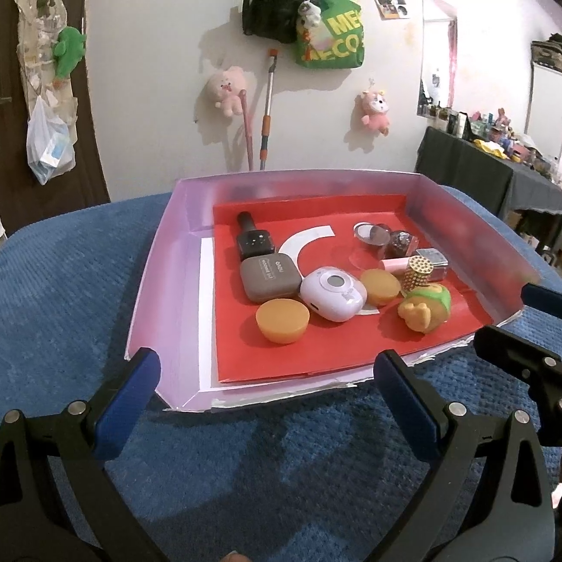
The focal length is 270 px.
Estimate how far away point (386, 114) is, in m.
1.153
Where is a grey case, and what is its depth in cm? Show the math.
Pixel: (271, 276)
Opposite edges: (242, 283), (298, 270)
Apparent size = √((298 − 242)² + (283 − 270)²) = 57 px
Actual size ≈ 4.8 cm
Depth = focal length × actual size ÷ apparent size = 270 × 4.8 ÷ 57 = 22.7 cm
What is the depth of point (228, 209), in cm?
29.4
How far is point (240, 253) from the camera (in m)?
0.249
